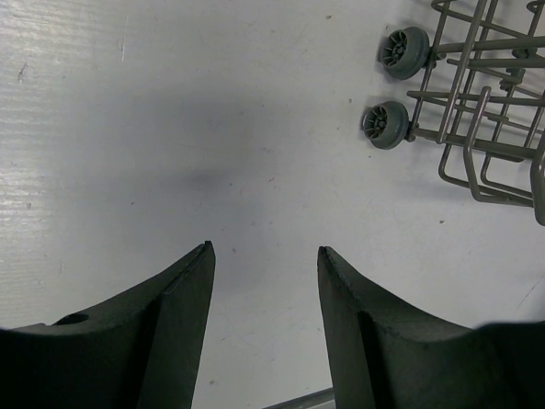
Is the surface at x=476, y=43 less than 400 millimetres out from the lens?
Yep
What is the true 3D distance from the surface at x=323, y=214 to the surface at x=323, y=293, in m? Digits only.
0.162
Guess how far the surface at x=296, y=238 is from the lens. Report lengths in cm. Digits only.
28.8
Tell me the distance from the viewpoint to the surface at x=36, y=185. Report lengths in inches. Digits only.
7.9
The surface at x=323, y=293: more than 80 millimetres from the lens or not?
Yep
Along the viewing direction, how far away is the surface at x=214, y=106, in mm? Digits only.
229
